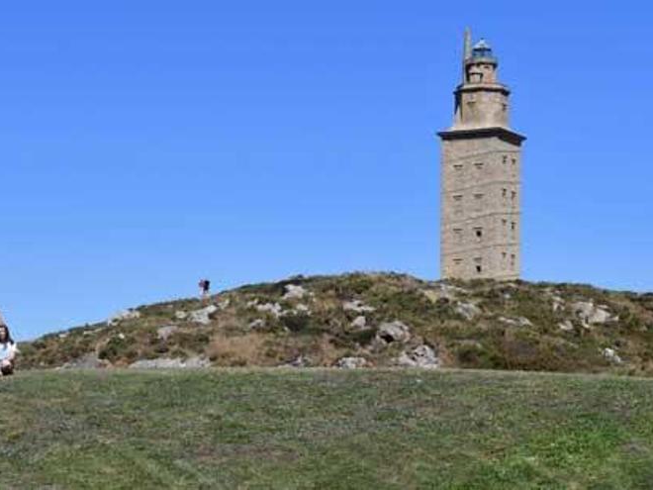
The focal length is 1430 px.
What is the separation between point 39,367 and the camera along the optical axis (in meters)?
64.3

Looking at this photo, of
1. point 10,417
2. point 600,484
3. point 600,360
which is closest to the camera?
point 600,484

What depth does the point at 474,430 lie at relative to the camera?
95.9ft

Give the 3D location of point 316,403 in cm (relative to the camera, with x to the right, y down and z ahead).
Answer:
(-23, 353, 3194)

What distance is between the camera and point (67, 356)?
67.3 metres

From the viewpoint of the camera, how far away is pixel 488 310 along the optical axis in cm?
7254

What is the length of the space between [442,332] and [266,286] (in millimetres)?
13324

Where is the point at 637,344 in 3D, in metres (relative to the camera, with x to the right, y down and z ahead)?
(14.85, 4.77, 68.84)

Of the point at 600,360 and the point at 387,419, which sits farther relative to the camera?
the point at 600,360

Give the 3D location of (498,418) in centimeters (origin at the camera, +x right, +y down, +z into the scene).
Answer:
(359, 362, 3010)

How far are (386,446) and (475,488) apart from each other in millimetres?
2710

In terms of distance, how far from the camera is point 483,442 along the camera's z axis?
28291mm

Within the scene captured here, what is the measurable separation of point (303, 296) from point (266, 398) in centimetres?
4146

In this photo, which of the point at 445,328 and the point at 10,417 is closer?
the point at 10,417

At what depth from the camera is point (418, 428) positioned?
29.4m

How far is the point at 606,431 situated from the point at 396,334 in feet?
126

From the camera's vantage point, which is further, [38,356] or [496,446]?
[38,356]

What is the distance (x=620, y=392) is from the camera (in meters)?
32.6

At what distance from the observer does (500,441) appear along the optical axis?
28.3 meters

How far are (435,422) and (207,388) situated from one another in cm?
637

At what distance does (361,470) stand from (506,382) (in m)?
8.02

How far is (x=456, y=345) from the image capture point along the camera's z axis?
64.4 m

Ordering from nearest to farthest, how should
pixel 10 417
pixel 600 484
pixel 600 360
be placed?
pixel 600 484 → pixel 10 417 → pixel 600 360
